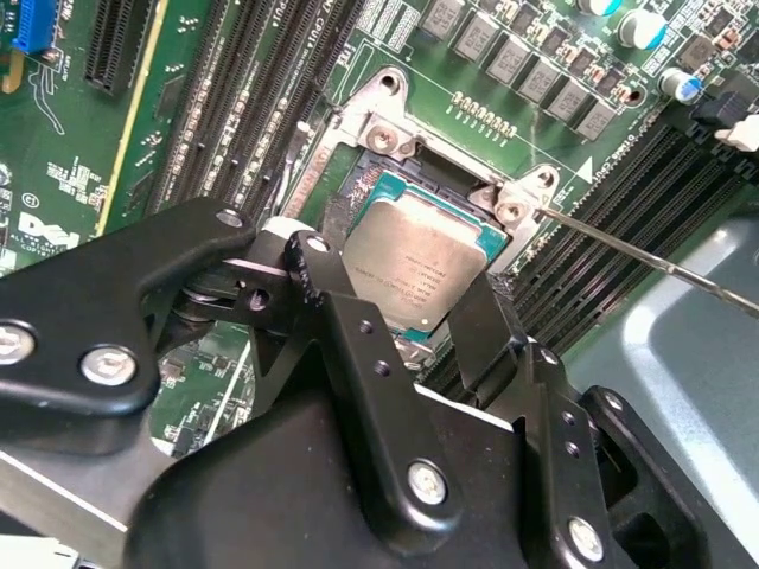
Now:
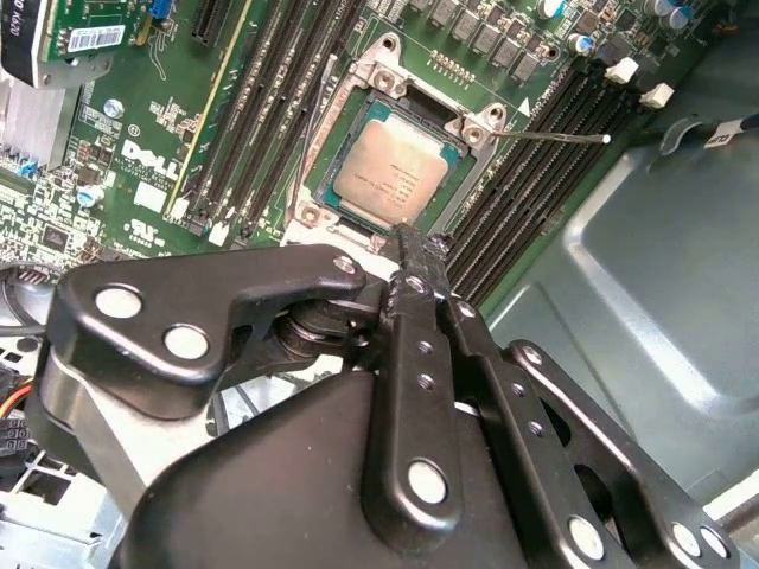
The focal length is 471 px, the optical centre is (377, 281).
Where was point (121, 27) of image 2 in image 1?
out of view
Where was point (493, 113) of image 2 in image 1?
[541, 178]
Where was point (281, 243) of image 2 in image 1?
hidden
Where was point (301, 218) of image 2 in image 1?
hidden
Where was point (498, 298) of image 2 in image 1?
hidden
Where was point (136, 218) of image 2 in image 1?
hidden
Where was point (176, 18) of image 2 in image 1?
[65, 47]
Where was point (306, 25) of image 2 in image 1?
[264, 57]
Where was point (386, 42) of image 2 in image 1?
[385, 79]
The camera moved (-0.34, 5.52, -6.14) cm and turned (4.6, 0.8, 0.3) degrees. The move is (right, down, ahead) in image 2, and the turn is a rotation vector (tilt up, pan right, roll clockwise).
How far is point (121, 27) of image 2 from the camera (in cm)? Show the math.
Same point in image 1: out of view, so can't triangulate
Depth by eye ≈ 16.4 cm
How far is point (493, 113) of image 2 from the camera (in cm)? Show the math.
Same point in image 1: (541, 178)
Lens distortion: small
Without the rotation = (541, 178) rotated by (-4.6, -0.8, -0.3) degrees = (531, 217)
Parallax in y = 217 - 113 = 104 px
Pixels from centre = 217 - 281 = -64 px
Depth = (focal length × move down - pixels from centre × move ahead) / parallax = (471 × 5.52 - (-64) × (-6.14)) / 104 = (2599.92 - 392.96) / 104 = 2206.96 / 104 = 21.2 cm
